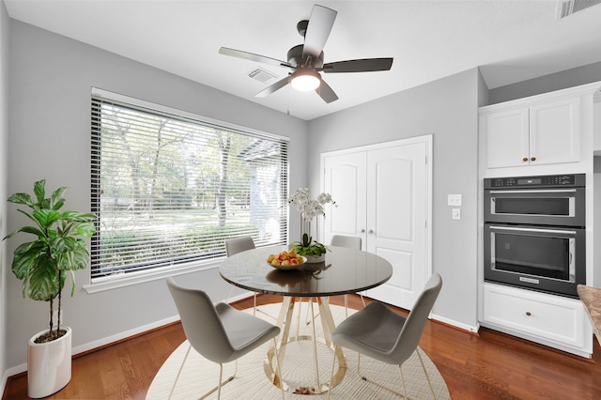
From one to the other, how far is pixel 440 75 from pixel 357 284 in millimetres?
2557

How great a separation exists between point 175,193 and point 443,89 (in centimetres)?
318

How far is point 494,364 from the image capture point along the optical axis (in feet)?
6.68

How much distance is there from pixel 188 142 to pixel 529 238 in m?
3.60

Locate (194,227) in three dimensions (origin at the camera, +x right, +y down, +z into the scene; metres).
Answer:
(-1.24, 0.32, 2.91)

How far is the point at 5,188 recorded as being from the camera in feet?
5.81

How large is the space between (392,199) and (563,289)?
1705 mm

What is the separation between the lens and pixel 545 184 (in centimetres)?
225

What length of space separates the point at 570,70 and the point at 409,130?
5.10ft

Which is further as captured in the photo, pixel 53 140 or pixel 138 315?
pixel 138 315

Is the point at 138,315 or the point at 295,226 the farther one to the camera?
the point at 295,226

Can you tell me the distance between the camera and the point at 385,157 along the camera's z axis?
10.6 ft

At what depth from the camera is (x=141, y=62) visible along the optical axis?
2.46m

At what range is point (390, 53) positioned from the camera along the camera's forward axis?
2305 mm

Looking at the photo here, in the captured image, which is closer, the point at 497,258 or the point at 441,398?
the point at 441,398

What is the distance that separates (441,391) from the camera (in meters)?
1.72

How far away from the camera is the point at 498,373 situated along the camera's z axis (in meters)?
1.94

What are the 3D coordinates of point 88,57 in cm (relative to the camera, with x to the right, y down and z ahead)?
(-185, -124, 217)

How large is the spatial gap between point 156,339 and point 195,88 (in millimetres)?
2672

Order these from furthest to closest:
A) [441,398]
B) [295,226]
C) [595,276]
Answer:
[295,226], [595,276], [441,398]

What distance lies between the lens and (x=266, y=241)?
3.71 metres

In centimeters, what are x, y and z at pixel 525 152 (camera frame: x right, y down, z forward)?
(212, -45, 234)

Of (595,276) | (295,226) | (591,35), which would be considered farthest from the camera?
(295,226)
